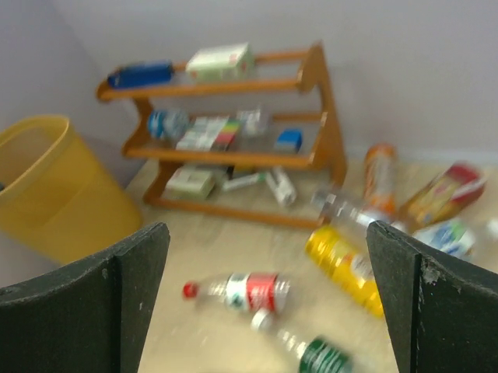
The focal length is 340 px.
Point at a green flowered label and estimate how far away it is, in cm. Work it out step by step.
Position in the image: (329, 357)
Edges: (303, 355), (346, 355)
Size in pixels = 346 - 303 = 43 px
Physical size ≈ 6.1 cm
Depth = focal length · physical size / size in pixels = 340 · 6.1 / 43 = 48.2 cm
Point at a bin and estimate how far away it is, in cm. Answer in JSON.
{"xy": [64, 209], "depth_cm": 65.5}
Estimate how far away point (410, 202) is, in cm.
58.6
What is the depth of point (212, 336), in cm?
60.1
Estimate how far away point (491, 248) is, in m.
0.549
